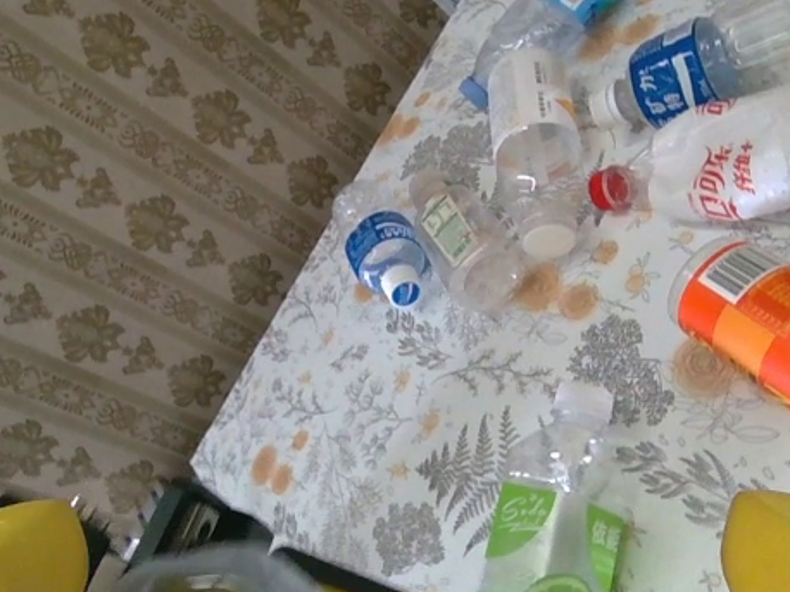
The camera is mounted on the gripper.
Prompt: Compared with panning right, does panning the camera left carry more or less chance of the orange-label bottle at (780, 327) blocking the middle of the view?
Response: less

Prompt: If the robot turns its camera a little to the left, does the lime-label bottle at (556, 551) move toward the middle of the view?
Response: no

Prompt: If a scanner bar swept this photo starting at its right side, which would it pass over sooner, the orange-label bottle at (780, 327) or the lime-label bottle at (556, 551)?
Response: the orange-label bottle

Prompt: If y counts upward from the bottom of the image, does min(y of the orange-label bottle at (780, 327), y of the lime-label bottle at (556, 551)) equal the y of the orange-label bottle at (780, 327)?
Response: no

